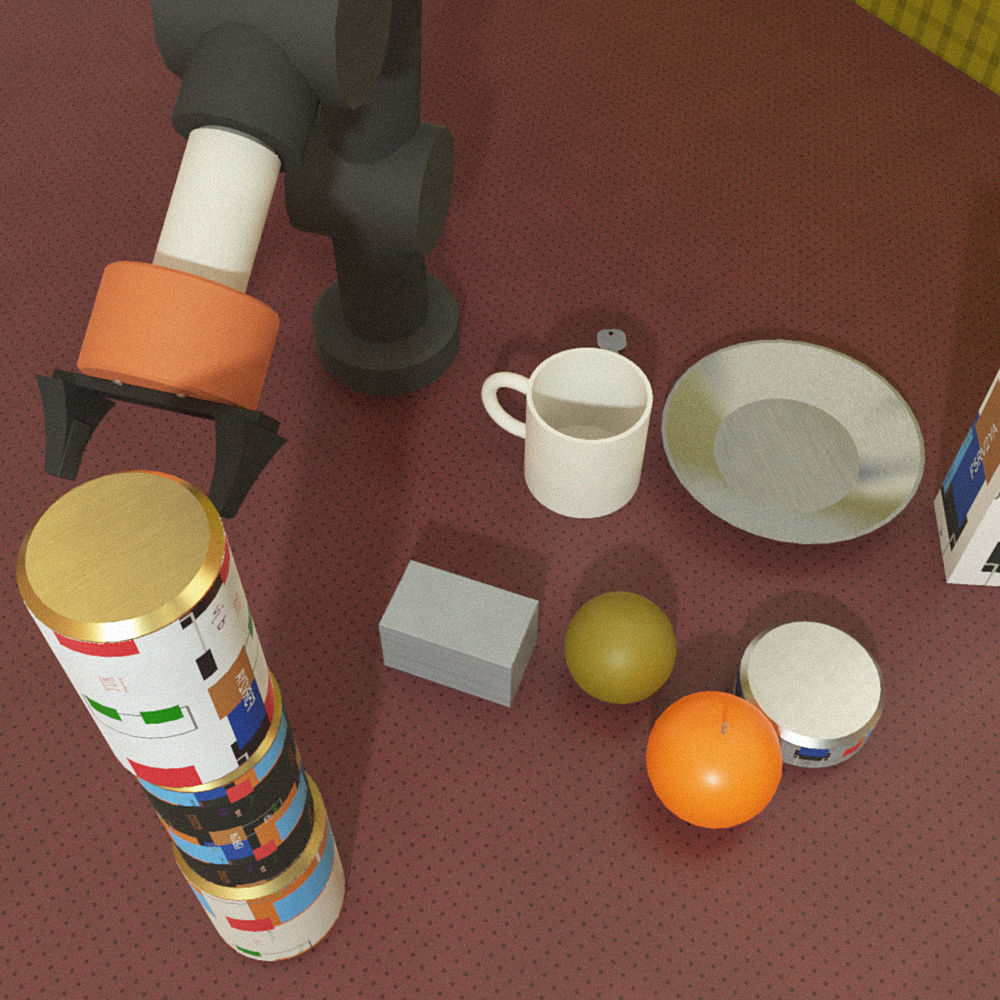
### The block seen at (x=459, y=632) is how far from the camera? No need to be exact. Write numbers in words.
Seven hundred twenty-three millimetres

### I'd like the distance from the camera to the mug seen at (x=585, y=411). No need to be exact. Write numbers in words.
Eight hundred sixty-three millimetres

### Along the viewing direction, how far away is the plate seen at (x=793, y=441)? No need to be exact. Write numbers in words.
Eight hundred sixty-eight millimetres

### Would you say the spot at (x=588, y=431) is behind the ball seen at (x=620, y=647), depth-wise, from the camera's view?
Yep

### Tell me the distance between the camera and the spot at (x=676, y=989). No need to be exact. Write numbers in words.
Six hundred fifty-six millimetres

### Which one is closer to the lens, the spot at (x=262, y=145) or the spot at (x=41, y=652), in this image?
The spot at (x=262, y=145)

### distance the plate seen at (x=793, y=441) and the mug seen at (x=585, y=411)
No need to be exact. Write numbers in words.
One hundred forty-eight millimetres

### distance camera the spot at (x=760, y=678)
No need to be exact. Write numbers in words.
Seven hundred twenty-five millimetres

